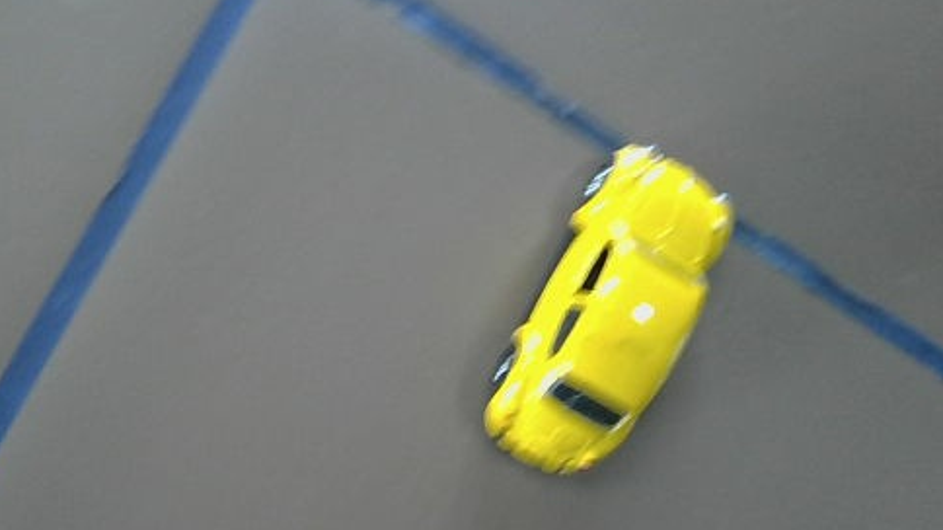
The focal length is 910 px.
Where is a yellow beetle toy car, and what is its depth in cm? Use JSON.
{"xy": [599, 343], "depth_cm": 28.6}
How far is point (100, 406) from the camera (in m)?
0.287
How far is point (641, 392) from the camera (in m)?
0.293
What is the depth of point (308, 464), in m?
0.300
